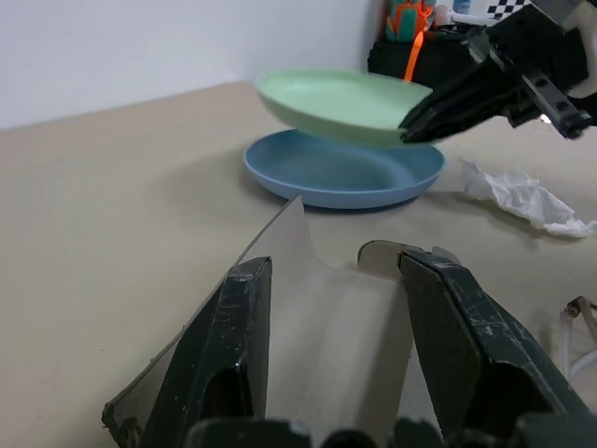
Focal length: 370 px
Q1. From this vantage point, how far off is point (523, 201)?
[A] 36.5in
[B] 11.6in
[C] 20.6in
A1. B

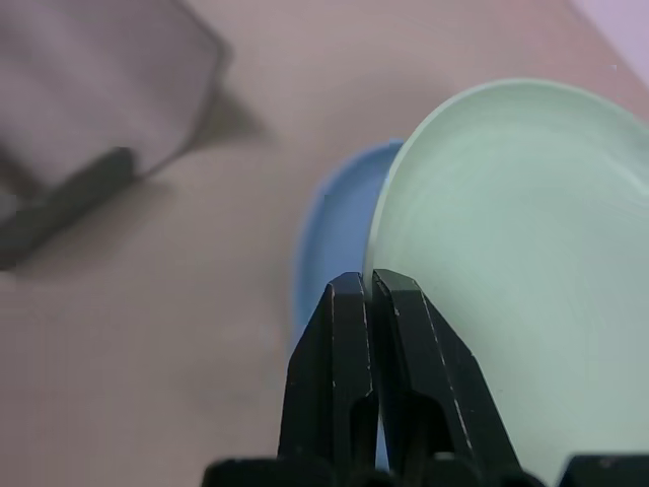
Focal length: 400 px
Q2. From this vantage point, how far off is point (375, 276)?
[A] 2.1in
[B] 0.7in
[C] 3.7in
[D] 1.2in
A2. C

